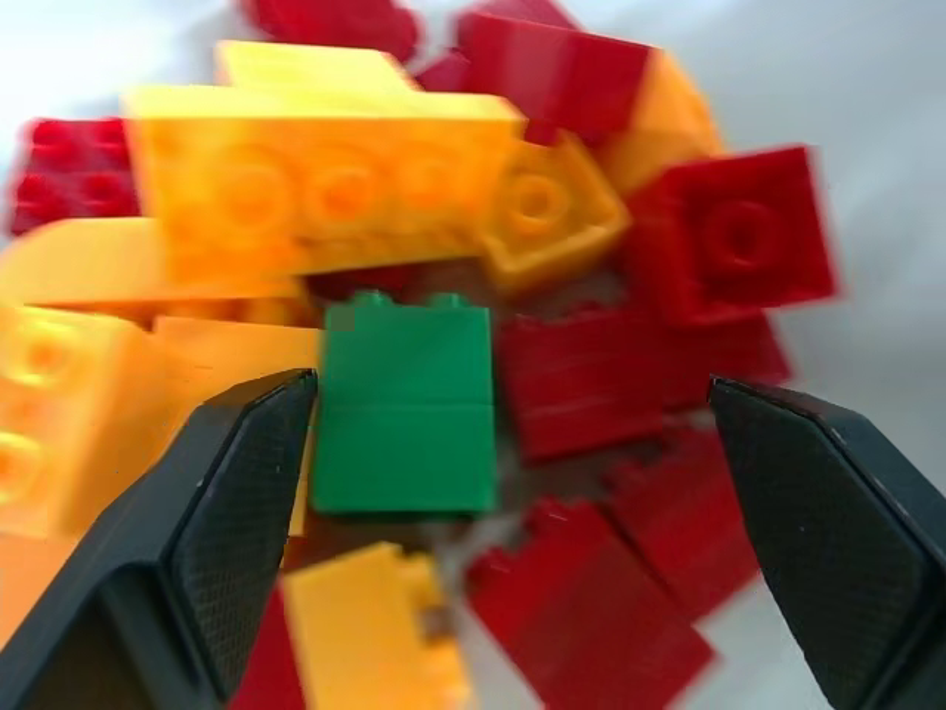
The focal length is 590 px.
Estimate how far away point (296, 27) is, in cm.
14.3
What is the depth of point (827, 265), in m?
0.107
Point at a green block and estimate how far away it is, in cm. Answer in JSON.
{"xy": [405, 432], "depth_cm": 10.2}
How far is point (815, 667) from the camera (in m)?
0.073
